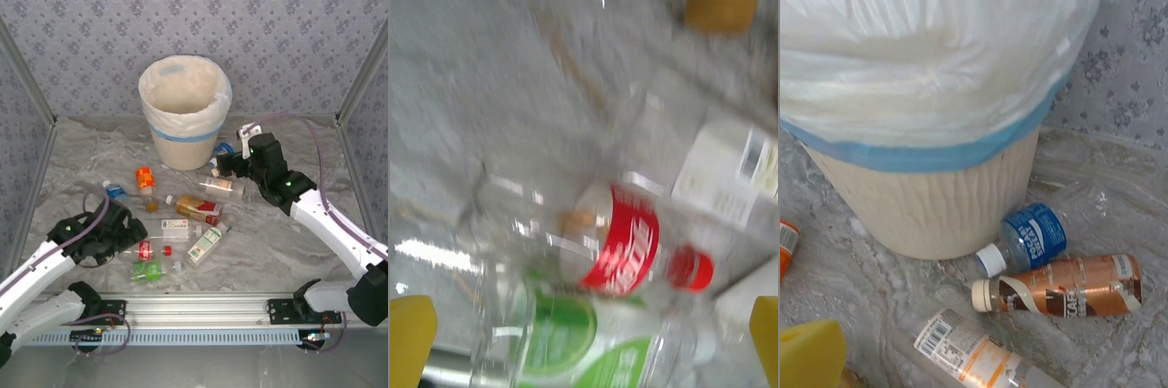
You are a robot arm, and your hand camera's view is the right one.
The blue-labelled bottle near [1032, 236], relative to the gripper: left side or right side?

Right.

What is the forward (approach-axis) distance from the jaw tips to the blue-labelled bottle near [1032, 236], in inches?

~8.8 in.

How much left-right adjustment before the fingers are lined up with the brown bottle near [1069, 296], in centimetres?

Right by 5.9 cm.

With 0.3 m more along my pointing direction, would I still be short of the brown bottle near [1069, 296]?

No.

